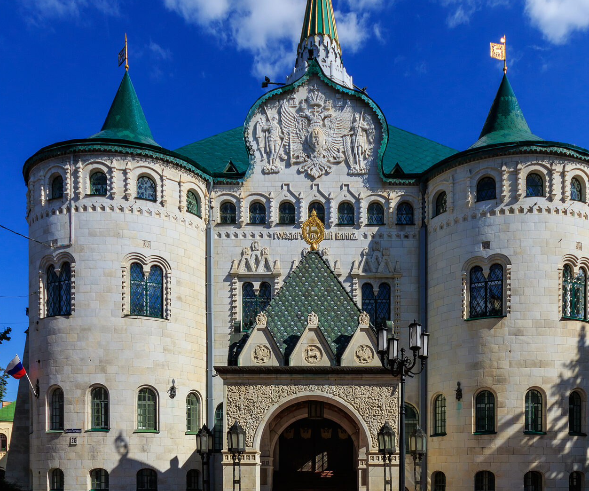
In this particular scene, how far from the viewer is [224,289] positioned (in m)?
33.5

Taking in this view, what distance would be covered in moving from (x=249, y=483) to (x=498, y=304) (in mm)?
13224

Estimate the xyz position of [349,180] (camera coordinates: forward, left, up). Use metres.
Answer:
(33.84, -2.56, 3.04)

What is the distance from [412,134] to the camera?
39.7m

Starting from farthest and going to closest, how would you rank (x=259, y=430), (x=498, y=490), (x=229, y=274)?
1. (x=229, y=274)
2. (x=498, y=490)
3. (x=259, y=430)

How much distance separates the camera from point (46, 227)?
31870 millimetres

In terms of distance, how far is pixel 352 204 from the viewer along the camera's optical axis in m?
33.9

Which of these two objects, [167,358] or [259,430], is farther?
[167,358]

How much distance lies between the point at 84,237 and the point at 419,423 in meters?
16.5

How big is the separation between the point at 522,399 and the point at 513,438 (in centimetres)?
154

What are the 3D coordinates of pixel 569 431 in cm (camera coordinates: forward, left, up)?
(2881, -1108, -749)

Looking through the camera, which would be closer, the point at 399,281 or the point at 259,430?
the point at 259,430

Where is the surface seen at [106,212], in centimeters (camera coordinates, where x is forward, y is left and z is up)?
(3112, 795, 141)

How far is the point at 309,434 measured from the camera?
30429 millimetres

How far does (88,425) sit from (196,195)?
1103 centimetres

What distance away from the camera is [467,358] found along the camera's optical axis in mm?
30054

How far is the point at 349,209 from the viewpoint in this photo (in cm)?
3399

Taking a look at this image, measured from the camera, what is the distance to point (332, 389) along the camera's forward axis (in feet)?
75.4

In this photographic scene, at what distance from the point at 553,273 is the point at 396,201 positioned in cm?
799

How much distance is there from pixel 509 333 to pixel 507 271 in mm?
2548

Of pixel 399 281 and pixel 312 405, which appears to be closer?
pixel 312 405

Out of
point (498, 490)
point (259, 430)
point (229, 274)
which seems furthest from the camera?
point (229, 274)

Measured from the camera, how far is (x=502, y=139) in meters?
31.5
